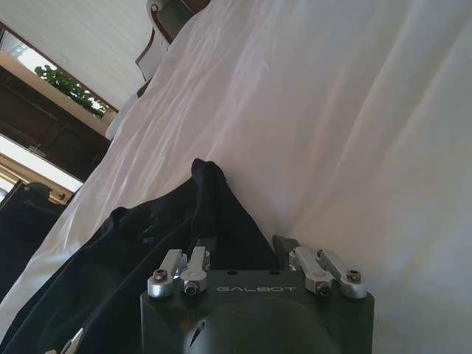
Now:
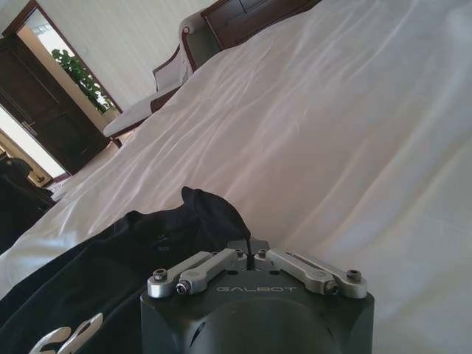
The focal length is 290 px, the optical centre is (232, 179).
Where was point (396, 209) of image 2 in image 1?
[391, 128]
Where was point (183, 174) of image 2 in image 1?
[162, 156]
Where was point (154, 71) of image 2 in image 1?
[137, 61]
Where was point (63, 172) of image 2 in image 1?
[81, 184]
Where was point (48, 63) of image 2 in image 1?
[34, 82]
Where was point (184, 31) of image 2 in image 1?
[153, 9]
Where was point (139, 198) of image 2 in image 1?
[127, 193]
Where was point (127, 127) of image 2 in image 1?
hidden
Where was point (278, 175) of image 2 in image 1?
[253, 128]
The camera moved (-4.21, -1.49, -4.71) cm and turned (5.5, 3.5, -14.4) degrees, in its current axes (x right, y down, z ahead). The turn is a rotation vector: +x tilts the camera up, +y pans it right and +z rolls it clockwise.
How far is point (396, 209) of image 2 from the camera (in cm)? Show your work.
In image 1: (391, 128)
Lens distortion: small
With the camera's turn undone = (391, 128) rotated by (-5.5, -3.5, 14.4) degrees = (372, 194)
Shift in x = 372 − 396 = -24 px
Pixels from centre = 372 − 232 = 140 px
Depth = (focal length × move right − pixels from centre × move ahead) / shift = (290 × (-4.21) − 140 × (-4.71)) / (-24) = (-1220.9 − (-659.4)) / (-24) = -561.5 / (-24) = 23.4 cm
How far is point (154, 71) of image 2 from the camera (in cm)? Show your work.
In image 1: (137, 61)
Lens distortion: small
With the camera's turn undone = (137, 61) rotated by (-5.5, -3.5, 14.4) degrees = (150, 69)
Shift in x = 150 − 154 = -4 px, too small to triangulate
Depth ≈ 373.6 cm
